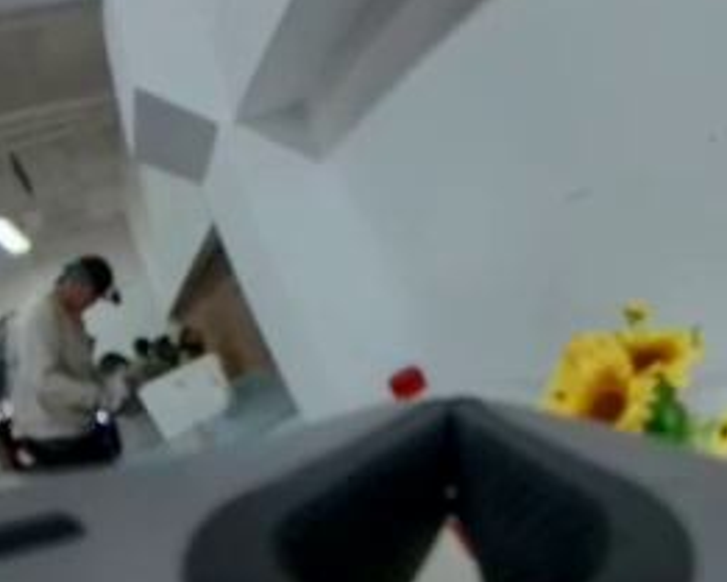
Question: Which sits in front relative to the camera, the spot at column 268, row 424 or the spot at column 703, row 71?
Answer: the spot at column 703, row 71

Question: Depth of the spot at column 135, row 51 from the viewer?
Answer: 79.0 cm

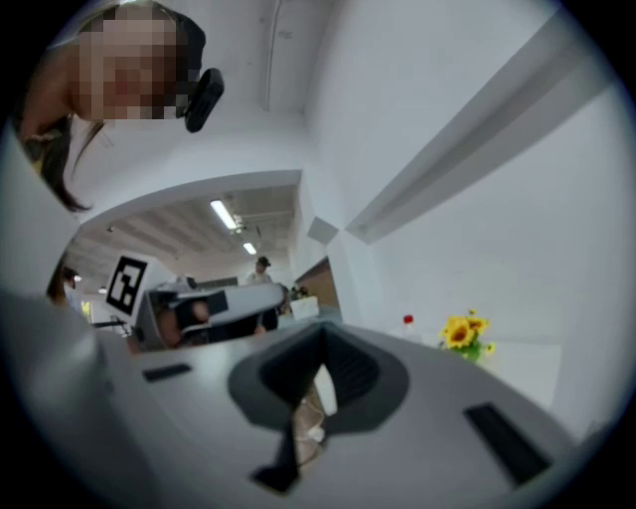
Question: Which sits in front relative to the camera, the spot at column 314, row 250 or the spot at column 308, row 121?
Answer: the spot at column 308, row 121

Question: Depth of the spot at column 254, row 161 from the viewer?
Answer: 111.8 cm

